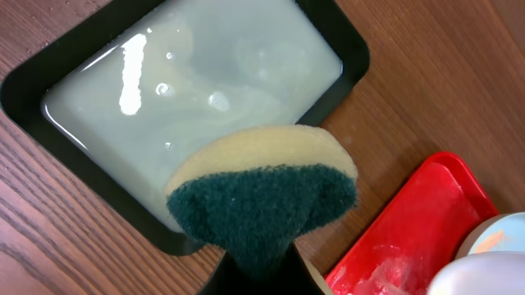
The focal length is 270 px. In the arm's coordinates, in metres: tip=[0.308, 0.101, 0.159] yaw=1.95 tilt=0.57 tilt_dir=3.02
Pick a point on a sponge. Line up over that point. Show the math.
Sponge: at (261, 188)
Spot straight below the gripper: (211, 188)
Error right in the picture: about -0.008 m, after correcting for the viewing angle (in raw pixels, the point is right of the landing spot)
Error up in the picture: about 0.023 m
Picture right, in the arm's axes = (cos(yaw), sin(yaw)) = (cos(1.95), sin(1.95)) = (-0.370, 0.929)
Picture up, in the arm's axes = (-sin(yaw), cos(yaw)) = (-0.929, -0.370)
Move = error right * picture right + error up * picture up = -0.008 * (-0.370, 0.929) + 0.023 * (-0.929, -0.370) = (-0.018, -0.016) m
Goal = tip + move = (0.308, 0.101) + (-0.018, -0.016) = (0.290, 0.085) m
Distance to move = sqrt((-0.018)^2 + (-0.016)^2) = 0.024 m
Lined up already (within 0.02 m)? 0.024 >= 0.02, so no
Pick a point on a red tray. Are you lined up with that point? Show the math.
Red tray: at (411, 241)
Spot straight below the gripper: (211, 188)
Error right in the picture: about 0.248 m
Error up in the picture: about -0.073 m
Picture right, in the arm's axes = (cos(yaw), sin(yaw)) = (cos(1.95), sin(1.95)) = (-0.370, 0.929)
Picture up, in the arm's axes = (-sin(yaw), cos(yaw)) = (-0.929, -0.370)
Move = error right * picture right + error up * picture up = 0.248 * (-0.370, 0.929) + (-0.073) * (-0.929, -0.370) = (-0.024, 0.257) m
Goal = tip + move = (0.308, 0.101) + (-0.024, 0.257) = (0.284, 0.358) m
Distance to move = sqrt((-0.024)^2 + 0.257^2) = 0.258 m
Lined up (within 0.02 m)? 0.258 >= 0.02, so no
